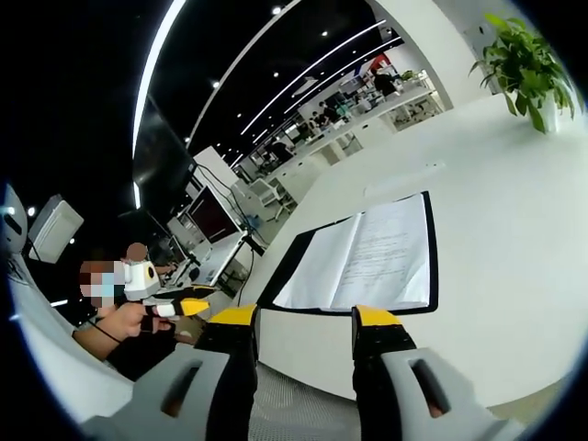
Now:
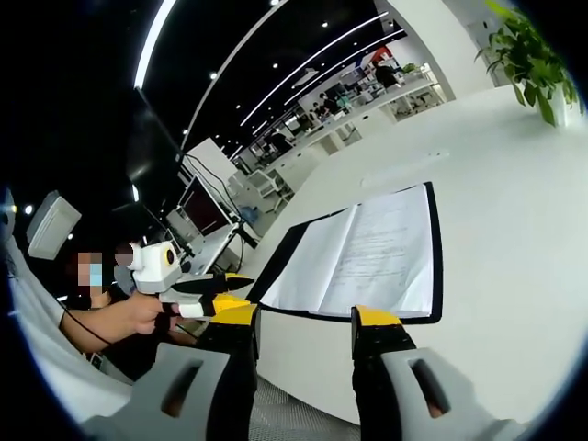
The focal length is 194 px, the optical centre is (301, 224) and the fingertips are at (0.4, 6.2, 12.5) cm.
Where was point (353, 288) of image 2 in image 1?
[361, 286]
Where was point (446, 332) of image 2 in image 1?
[441, 319]
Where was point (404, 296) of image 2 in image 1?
[405, 289]
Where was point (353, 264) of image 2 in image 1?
[360, 265]
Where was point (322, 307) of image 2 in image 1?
[334, 304]
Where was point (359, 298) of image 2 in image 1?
[366, 294]
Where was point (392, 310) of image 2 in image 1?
[395, 302]
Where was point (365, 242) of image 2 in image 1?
[370, 246]
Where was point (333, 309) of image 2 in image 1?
[344, 305]
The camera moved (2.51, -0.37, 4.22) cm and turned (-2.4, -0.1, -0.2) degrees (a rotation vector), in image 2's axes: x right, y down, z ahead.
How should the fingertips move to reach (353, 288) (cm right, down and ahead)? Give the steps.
In image 1: (361, 286)
Lens distortion: too large to triangulate
Estimated depth ≈ 29.6 cm
Right of the camera ≈ 8.3 cm
Down from the camera ≈ 10.4 cm
From the fingertips = (right, down, depth) − fingertips = (8.3, 10.4, 29.6) − (0.4, 6.2, 12.5) = (7.9, 4.2, 17.1) cm
Between the fingers? no
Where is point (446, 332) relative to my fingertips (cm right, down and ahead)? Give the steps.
In image 1: (441, 319)
Lens distortion: too large to triangulate
Estimated depth ≈ 15.2 cm
Right of the camera ≈ 16.7 cm
Down from the camera ≈ 12.4 cm
From the fingertips = (right, down, depth) − fingertips = (16.7, 12.4, 15.2) − (0.4, 6.2, 12.5) = (16.3, 6.2, 2.7) cm
Between the fingers? no
